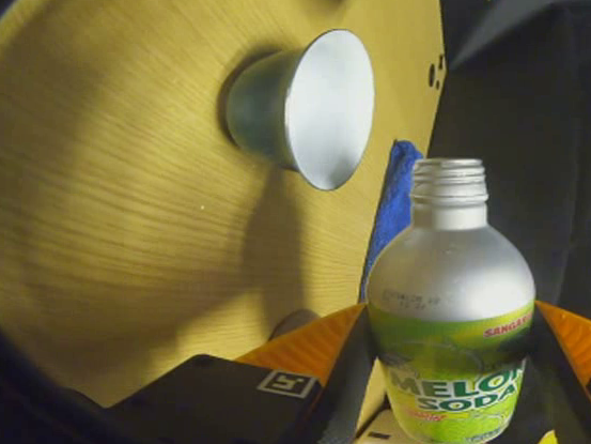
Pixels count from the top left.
Q: I need to know which of the point at (449, 115) and the point at (544, 293) is farther from the camera.
A: point at (449, 115)
Q: For this image, determine the depth of the point at (549, 37). (Unit: centimetres)
A: 37.1
Q: which one is more distant the point at (380, 219) or the point at (494, 364)
A: point at (380, 219)
